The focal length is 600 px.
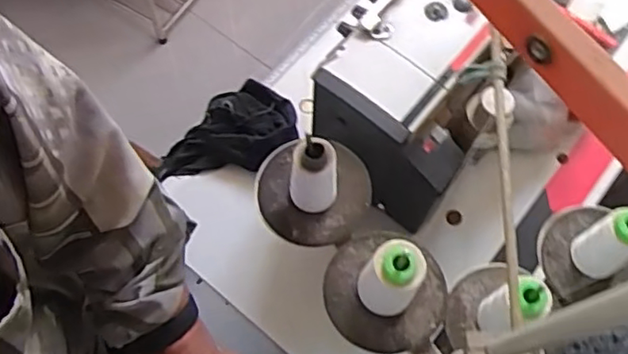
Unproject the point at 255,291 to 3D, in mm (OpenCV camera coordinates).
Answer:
(-86, 169, 878)

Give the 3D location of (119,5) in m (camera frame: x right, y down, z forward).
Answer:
(-0.668, -0.587, 2.049)

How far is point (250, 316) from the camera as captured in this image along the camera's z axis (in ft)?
2.834

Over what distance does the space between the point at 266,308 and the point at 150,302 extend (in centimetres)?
37.6

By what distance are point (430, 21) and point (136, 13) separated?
1536 millimetres

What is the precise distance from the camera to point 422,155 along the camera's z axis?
719mm

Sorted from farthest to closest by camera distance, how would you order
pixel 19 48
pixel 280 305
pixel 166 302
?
pixel 280 305
pixel 166 302
pixel 19 48

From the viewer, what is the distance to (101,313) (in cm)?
51.5

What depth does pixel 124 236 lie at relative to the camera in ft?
1.583

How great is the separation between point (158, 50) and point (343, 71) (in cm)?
144.4

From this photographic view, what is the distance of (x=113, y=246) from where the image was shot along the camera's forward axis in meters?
0.476

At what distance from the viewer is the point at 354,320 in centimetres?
61.6

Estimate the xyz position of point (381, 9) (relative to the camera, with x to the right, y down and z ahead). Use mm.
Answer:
(83, -206, 738)

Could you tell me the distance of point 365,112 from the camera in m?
0.699

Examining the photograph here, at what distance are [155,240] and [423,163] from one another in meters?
0.346

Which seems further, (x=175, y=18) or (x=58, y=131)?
(x=175, y=18)

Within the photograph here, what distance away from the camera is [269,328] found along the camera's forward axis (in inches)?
33.73

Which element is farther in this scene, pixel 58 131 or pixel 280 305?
pixel 280 305

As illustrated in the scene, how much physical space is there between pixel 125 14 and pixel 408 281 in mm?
1795

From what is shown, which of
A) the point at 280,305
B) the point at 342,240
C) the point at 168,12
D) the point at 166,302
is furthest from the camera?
the point at 168,12

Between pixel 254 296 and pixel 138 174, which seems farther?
pixel 254 296

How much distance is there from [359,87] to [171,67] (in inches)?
57.41

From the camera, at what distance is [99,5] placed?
2.064 meters
